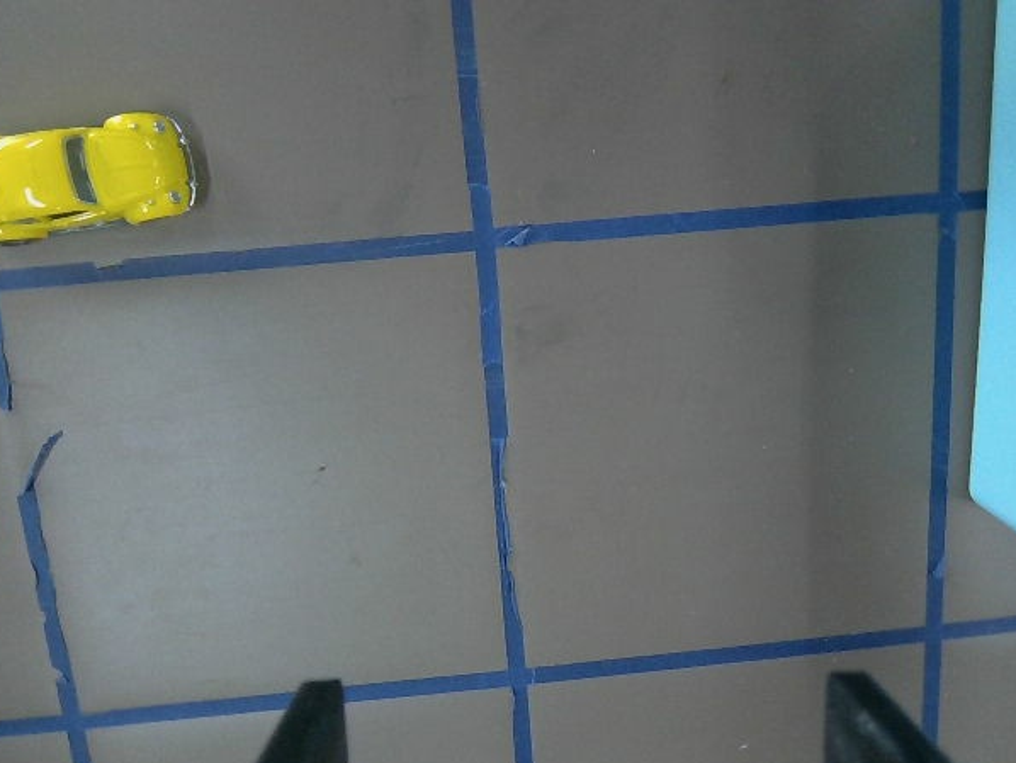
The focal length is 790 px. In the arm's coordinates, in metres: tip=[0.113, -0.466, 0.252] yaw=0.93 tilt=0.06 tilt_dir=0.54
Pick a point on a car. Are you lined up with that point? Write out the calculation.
Car: pixel (67, 179)
Where the gripper would land: (519, 451)
Offset right in the image ~ -0.200 m
Offset up in the image ~ 0.136 m
Image right, in the arm's axes = (cos(yaw), sin(yaw)) = (cos(0.93), sin(0.93)) = (0.598, 0.802)
Image up, in the arm's axes = (-sin(yaw), cos(yaw)) = (-0.802, 0.598)
Move = offset right * image right + offset up * image up = -0.200 * (0.598, 0.802) + 0.136 * (-0.802, 0.598) = (-0.229, -0.079) m
New position = tip + move = (0.113, -0.466) + (-0.229, -0.079) = (-0.116, -0.545) m
Distance to move = sqrt((-0.229)**2 + (-0.079)**2) = 0.242 m
Lined up (within 0.02 m)? 0.242 >= 0.02, so no
